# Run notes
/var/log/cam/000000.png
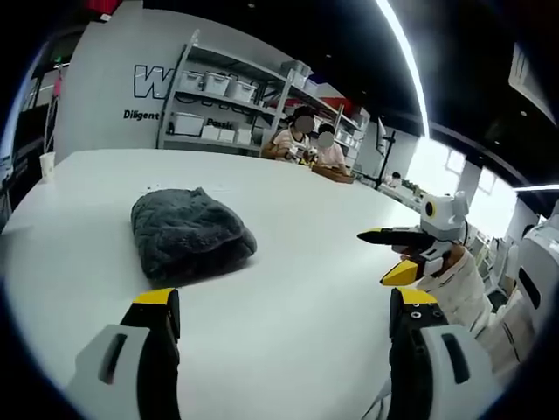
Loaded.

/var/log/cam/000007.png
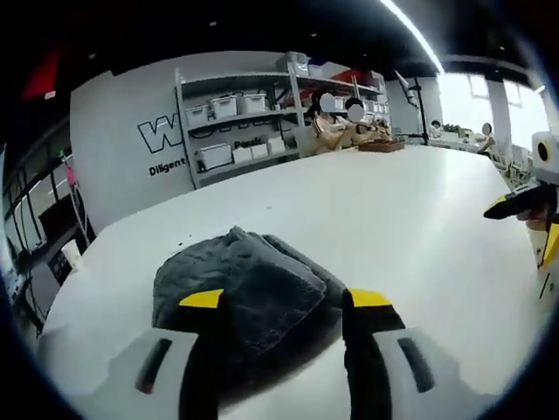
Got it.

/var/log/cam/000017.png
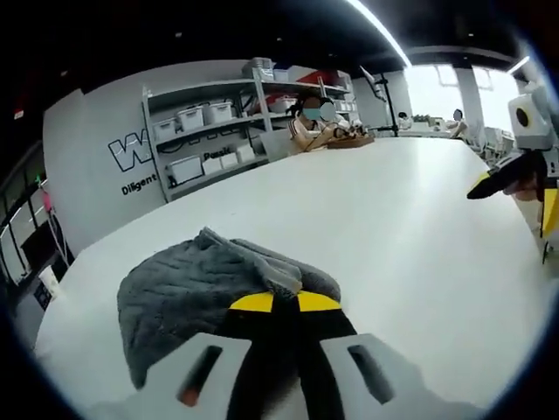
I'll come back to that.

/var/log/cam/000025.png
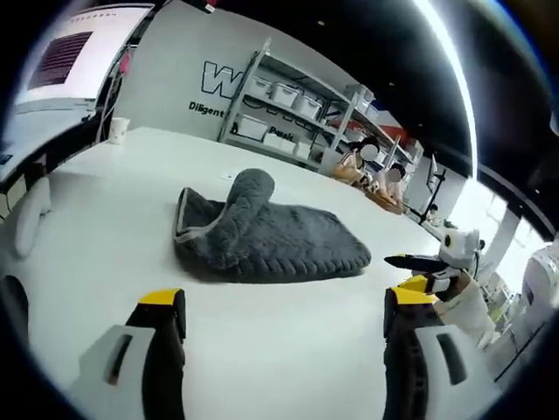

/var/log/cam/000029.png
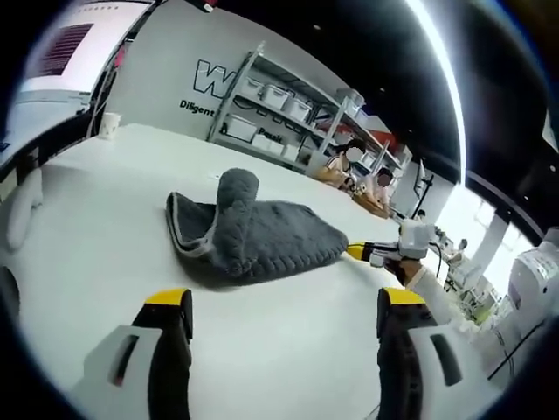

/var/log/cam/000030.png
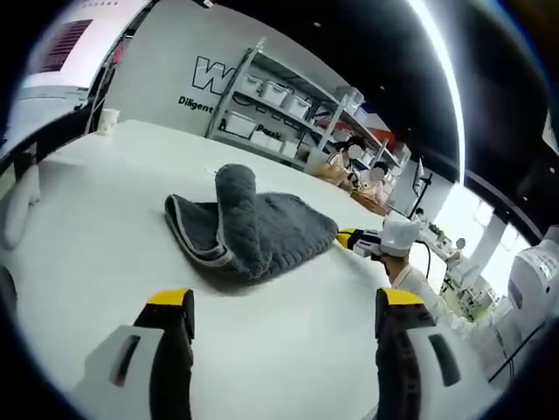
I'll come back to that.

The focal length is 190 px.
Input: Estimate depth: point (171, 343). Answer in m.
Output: The depth is 0.054 m.
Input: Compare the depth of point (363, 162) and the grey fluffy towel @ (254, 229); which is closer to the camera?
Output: That would be the grey fluffy towel @ (254, 229).
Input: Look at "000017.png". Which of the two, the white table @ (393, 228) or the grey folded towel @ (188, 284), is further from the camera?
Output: It's the white table.
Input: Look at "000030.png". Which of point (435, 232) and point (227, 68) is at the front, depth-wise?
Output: It looks like point (227, 68) is nearer.
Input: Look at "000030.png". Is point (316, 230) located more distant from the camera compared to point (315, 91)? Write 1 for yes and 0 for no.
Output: 0
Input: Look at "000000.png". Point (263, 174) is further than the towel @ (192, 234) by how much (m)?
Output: Point (263, 174) is farther by 0.649 m.
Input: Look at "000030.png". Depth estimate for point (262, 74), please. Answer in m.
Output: Looks like 2.178 m.
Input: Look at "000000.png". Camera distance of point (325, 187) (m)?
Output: 1.014 m or so.
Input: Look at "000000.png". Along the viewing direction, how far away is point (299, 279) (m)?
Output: Depth: 0.284 m.
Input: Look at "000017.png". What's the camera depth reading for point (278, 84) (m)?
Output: Its depth is about 2.477 m.
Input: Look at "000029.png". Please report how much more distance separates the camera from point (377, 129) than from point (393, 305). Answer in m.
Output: About 3.913 m.
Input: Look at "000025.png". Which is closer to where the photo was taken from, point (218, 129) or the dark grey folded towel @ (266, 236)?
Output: The closer one is the dark grey folded towel @ (266, 236).
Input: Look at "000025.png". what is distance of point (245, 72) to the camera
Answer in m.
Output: 2.084 m from the camera.
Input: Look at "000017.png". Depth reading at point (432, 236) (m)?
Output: It's 0.183 m away.
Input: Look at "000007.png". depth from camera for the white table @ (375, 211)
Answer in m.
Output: 0.343 m from the camera.
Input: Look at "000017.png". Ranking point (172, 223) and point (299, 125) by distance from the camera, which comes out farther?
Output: Point (299, 125) is further.
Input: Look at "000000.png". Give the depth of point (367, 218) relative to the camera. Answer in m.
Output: Maybe 0.715 m.
